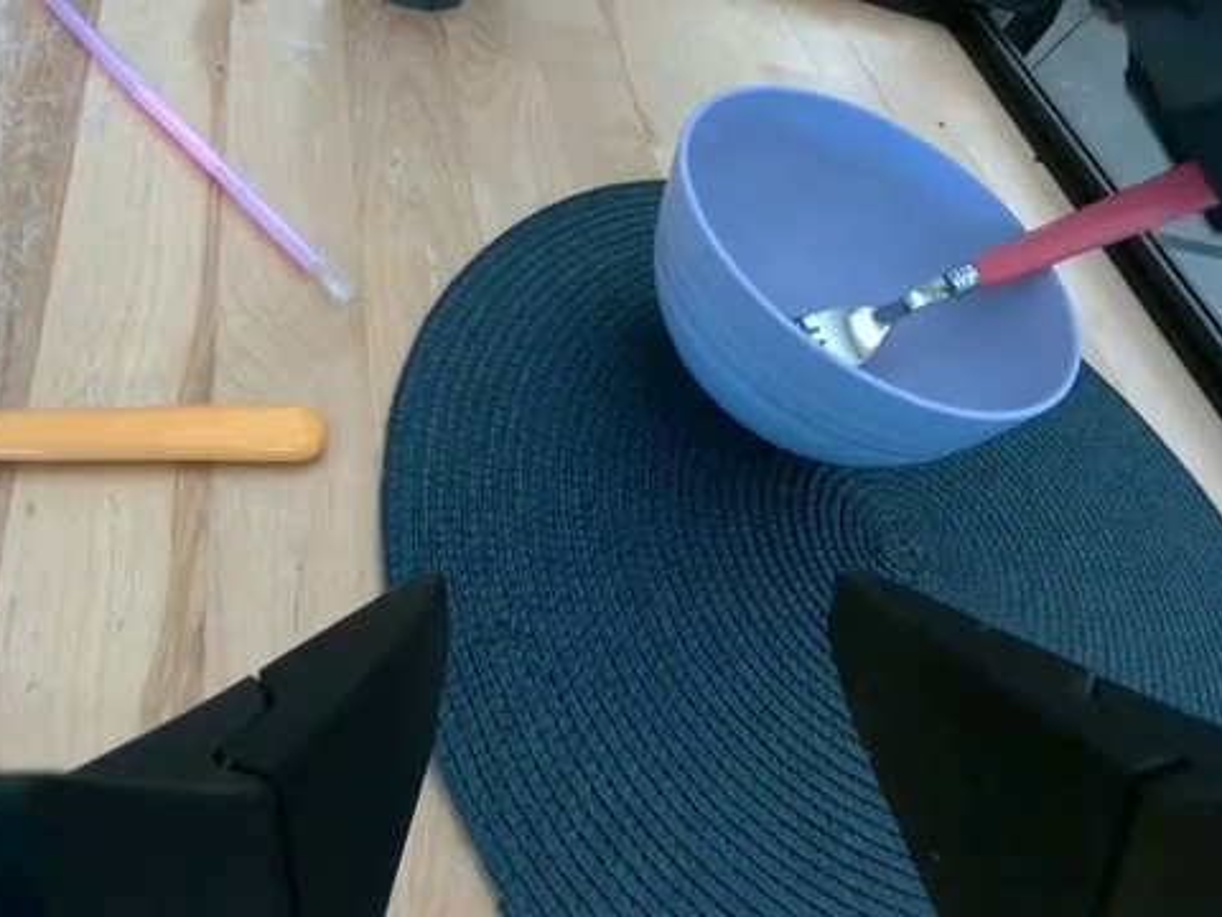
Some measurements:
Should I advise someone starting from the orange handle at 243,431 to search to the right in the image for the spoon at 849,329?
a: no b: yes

b

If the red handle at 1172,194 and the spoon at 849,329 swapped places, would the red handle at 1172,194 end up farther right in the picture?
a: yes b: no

b

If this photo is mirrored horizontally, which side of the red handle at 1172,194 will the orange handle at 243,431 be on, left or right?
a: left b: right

b

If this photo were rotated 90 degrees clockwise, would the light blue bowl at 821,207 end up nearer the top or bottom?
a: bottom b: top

a

